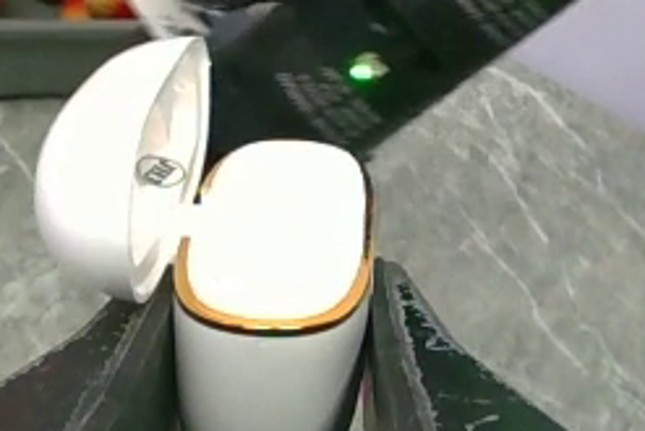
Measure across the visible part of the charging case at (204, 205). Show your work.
True span ≈ 5.1 cm
Edge pixels: (106, 63), (348, 413)
Span in the image = sqrt((348 - 106)^2 + (413 - 63)^2) = 426 px
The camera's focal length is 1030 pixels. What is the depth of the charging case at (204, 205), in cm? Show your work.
Distance from the camera = focal length * true span / span in the image = 1030 * 5.1 / 426 = 12.3 cm
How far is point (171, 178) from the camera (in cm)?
12.4
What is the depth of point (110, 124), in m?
0.114
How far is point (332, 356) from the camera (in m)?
0.112
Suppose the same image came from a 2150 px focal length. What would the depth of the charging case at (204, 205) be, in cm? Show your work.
Distance from the camera = focal length * true span / span in the image = 2150 * 5.1 / 426 = 25.7 cm
